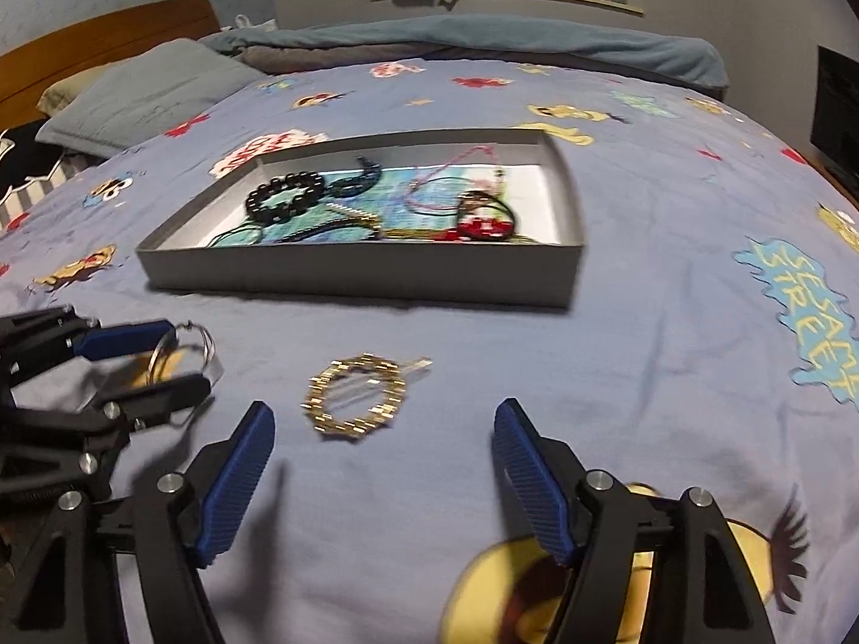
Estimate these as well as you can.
To end up at the grey pillow near (157,90), should the gold round hair clip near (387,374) be nudged left or right?
A. left
B. right
A.

With an aperture of 2 cm, is the gripper too narrow for the gold round hair clip?
A. Yes
B. No
A.

The grey tray near (536,274) stays put; to reach it, must the grey pillow near (157,90) move farther from the camera or closer to it?
A. farther
B. closer
B.

If the grey pillow near (157,90) stays put, which way does the grey tray near (536,274) go to reach it, right or left?
A. left
B. right
A.

would the grey pillow near (157,90) travel farther from the camera or closer to it on its way to the gold round hair clip?
A. farther
B. closer
B.

The direction from the grey pillow near (157,90) to the grey tray near (536,274) in the image: down or up?
A. up
B. down
B.

Tell me if the grey pillow near (157,90) is up or down from the gold round hair clip in this photo.
A. down
B. up
B.

